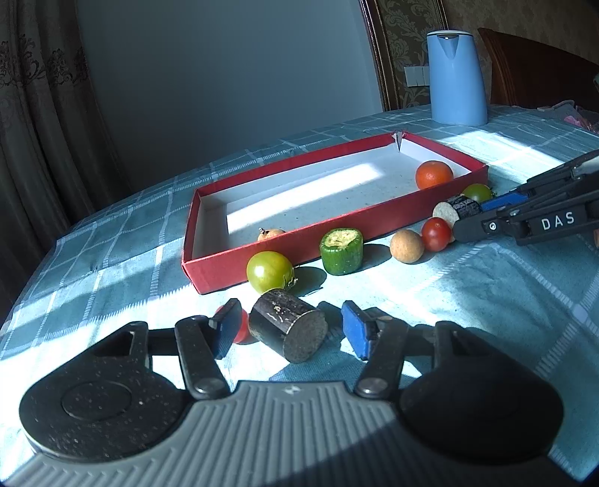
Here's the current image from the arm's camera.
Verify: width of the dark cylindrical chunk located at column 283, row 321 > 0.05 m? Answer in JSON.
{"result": false}
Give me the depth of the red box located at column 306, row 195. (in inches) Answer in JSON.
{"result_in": 13.2}
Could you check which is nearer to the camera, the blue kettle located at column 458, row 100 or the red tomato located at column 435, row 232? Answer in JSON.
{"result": "red tomato"}
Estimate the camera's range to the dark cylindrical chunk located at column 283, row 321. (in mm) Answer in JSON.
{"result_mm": 133}
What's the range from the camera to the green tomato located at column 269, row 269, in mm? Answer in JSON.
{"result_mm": 188}
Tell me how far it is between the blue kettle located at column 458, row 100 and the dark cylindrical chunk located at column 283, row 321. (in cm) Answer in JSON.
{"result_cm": 62.6}
